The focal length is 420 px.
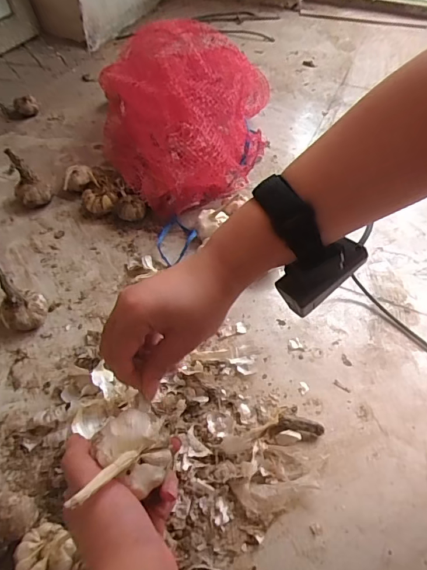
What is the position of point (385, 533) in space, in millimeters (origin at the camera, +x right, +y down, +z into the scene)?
(166, 239, 398)

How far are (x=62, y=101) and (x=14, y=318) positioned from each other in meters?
0.584

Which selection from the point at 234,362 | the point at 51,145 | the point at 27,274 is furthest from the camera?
the point at 51,145

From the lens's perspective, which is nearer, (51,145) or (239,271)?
(239,271)

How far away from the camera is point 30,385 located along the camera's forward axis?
0.491 metres

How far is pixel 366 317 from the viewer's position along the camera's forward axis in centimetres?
56.6

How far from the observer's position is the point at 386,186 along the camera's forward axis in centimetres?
28.1

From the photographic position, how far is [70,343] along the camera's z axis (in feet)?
1.739

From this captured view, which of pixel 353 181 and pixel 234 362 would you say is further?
pixel 234 362

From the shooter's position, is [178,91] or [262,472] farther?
[178,91]

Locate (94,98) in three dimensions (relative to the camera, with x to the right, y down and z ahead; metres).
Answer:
(-0.263, -0.413, 0.938)

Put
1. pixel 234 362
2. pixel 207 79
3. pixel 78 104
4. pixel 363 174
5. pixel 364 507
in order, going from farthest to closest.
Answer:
pixel 78 104 > pixel 207 79 > pixel 234 362 > pixel 364 507 > pixel 363 174

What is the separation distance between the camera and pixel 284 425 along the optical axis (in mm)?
448

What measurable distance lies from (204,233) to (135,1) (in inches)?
37.20

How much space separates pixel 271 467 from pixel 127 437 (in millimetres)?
211

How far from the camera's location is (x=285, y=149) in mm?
828

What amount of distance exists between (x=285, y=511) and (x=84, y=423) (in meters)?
0.221

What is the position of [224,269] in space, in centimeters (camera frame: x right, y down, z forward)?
(0.8, -1.1, 29.2)

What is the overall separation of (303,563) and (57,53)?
3.710 feet

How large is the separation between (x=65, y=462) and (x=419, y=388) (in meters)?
0.412

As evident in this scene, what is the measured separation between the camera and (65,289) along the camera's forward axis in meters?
0.586

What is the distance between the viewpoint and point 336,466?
438 millimetres

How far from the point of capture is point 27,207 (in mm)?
681
